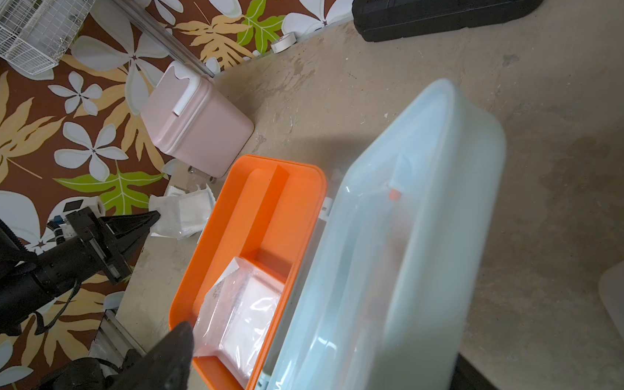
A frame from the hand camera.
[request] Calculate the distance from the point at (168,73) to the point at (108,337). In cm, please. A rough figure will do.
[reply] 62
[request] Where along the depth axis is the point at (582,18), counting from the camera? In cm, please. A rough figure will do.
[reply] 29
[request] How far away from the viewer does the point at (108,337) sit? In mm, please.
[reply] 592
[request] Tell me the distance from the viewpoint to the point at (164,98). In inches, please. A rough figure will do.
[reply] 20
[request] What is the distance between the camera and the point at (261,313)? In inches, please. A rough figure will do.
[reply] 10
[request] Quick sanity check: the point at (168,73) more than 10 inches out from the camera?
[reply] yes
